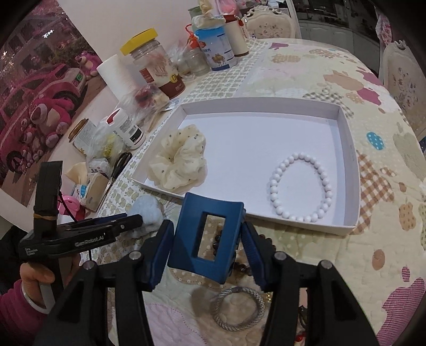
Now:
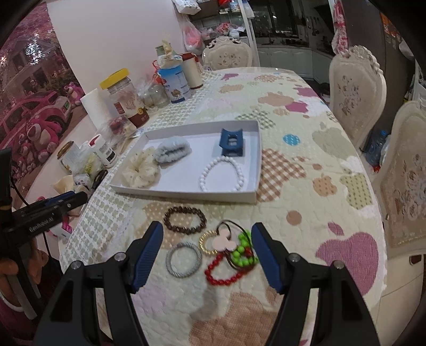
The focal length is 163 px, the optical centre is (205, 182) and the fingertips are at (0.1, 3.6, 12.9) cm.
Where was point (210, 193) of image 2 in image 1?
[292, 221]
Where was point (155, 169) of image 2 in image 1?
[199, 161]
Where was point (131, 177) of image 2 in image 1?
[162, 172]
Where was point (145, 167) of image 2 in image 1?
[183, 156]
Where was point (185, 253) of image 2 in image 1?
[241, 300]
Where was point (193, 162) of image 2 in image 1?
[256, 154]
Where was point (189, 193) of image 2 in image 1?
[261, 216]
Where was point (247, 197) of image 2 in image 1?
[342, 230]
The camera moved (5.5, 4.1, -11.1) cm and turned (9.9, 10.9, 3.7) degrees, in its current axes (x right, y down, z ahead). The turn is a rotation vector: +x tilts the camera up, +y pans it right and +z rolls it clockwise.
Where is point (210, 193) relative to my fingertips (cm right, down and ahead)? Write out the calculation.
In image 1: (292, 221)
Lens distortion: too large to triangulate
Depth ≈ 25.6 cm
Right of the camera ≈ 0.8 cm
Down from the camera ≈ 1.9 cm
From the fingertips = (right, down, depth) - fingertips = (0.8, 1.9, 25.6) - (0.1, 3.6, 12.9) = (0.7, -1.7, 12.7) cm
If I closed now, would that point be between the fingertips? no
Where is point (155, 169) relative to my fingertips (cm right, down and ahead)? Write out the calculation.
In image 1: (199, 161)
Lens distortion: small
Corrected for the turn = (199, 161) rotated by (-9.9, -10.9, -3.7) degrees = (167, 191)
Shift in y = 191 - 169 = 22 px
Pixels from centre = 191 - 182 = 9 px
Depth = (focal length * move down - pixels from centre * move ahead) / shift = (163 * 4.1 - 9 * (-11.1)) / 22 = (668.3 - (-99.9)) / 22 = 768.2 / 22 = 34.9 cm
Right of the camera ≈ -11.0 cm
Down from the camera ≈ -2.8 cm
From the fingertips = (right, down, depth) - fingertips = (-11.0, -2.8, 34.9) - (0.1, 3.6, 12.9) = (-11.1, -6.4, 22.0) cm
If I closed now, would that point be between the fingertips? no
